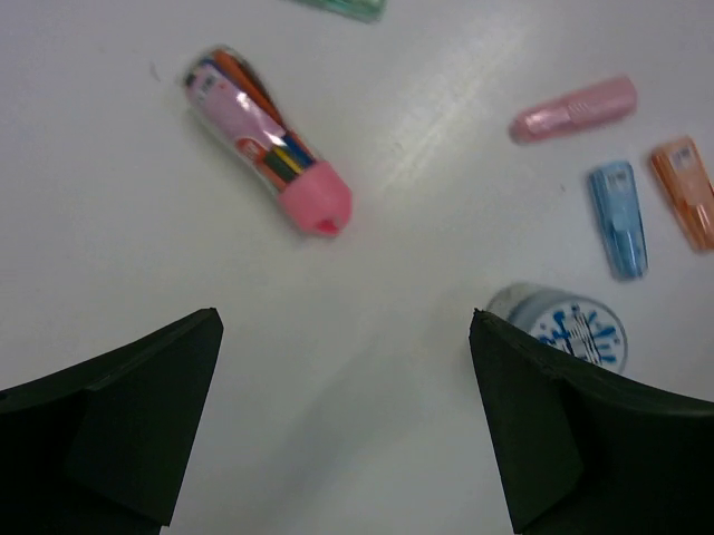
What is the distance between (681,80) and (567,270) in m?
0.156

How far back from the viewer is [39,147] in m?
0.303

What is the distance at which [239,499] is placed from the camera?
324 millimetres

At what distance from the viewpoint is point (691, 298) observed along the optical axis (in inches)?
12.52

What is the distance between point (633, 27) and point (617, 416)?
0.342 metres

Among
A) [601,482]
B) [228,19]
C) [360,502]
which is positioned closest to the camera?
[601,482]

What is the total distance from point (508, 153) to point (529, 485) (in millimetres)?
256

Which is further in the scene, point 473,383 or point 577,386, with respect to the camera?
point 473,383

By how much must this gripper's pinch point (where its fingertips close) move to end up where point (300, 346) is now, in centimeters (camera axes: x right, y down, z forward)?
(-3.7, 3.8, 16.7)

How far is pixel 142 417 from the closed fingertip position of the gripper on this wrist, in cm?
6.8

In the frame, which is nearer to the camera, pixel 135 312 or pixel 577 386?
pixel 577 386

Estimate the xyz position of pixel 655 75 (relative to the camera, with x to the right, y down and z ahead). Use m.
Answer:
(0.209, -0.137, 0.307)

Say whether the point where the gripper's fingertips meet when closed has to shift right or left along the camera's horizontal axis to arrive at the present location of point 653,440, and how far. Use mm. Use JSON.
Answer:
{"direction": "right", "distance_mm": 46}

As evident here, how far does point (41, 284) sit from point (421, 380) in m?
0.282

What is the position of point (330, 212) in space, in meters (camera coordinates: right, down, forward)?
(-0.019, -0.035, 0.277)

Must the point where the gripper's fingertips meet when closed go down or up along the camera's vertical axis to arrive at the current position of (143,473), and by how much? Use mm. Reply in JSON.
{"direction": "down", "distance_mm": 28}

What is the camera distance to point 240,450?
0.321 m

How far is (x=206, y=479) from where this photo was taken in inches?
12.68

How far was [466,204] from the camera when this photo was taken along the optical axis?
1.020ft

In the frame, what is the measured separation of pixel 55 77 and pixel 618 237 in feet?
1.340

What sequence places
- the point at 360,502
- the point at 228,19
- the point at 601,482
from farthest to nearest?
the point at 360,502 > the point at 228,19 > the point at 601,482

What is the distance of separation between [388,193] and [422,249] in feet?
0.151

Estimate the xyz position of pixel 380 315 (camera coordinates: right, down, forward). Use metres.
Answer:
(0.014, 0.035, 0.315)

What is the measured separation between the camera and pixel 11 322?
0.311 m

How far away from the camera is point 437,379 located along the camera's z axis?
0.319 metres

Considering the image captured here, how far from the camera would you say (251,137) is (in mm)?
268

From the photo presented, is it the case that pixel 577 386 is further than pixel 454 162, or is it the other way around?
pixel 454 162
